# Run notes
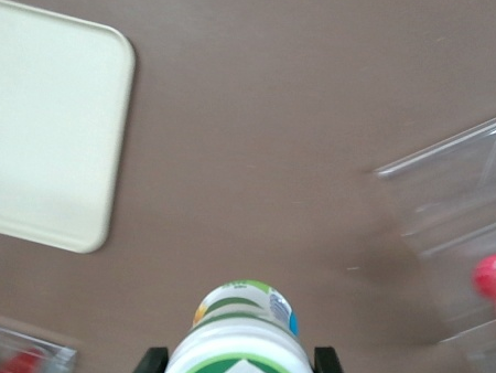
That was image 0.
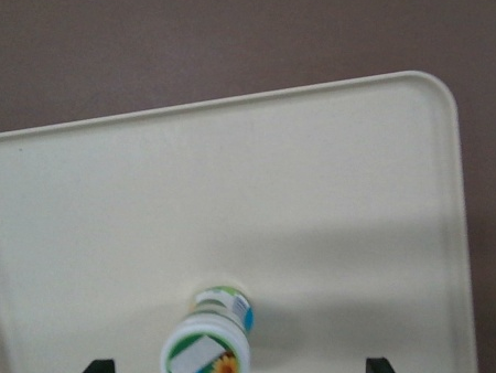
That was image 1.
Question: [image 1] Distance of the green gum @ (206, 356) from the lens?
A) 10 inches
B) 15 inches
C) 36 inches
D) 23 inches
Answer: A

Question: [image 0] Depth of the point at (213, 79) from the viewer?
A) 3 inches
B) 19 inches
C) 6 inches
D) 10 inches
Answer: B

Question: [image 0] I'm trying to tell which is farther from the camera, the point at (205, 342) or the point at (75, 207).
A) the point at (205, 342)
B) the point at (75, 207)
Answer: B

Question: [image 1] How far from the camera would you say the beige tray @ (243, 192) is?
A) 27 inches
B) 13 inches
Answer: B

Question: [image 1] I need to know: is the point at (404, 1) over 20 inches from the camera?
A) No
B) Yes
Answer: A

